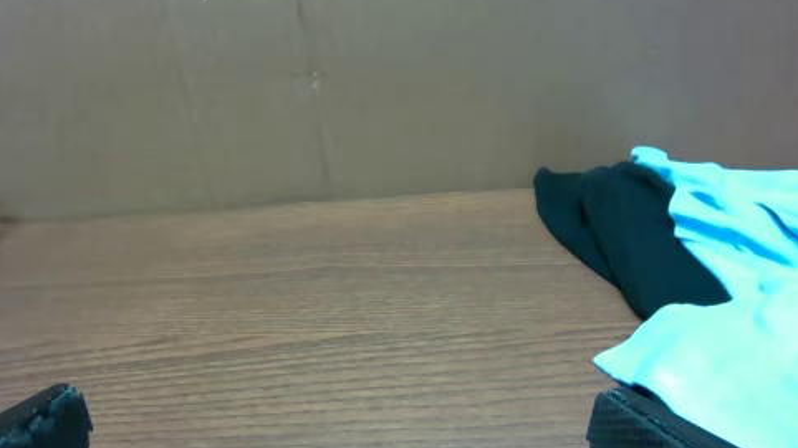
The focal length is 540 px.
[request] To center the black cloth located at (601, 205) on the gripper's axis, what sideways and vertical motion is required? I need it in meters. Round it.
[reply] 0.23 right, 0.12 down
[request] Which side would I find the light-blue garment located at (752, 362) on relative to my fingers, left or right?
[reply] right
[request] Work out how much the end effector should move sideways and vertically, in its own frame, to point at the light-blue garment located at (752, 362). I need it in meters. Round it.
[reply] 0.23 right, 0.13 down
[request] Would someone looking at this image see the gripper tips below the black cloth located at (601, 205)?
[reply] yes
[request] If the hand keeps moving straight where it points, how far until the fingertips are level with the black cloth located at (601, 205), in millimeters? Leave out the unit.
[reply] 367
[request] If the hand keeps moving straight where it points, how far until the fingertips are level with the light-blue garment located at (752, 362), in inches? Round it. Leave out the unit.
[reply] 7
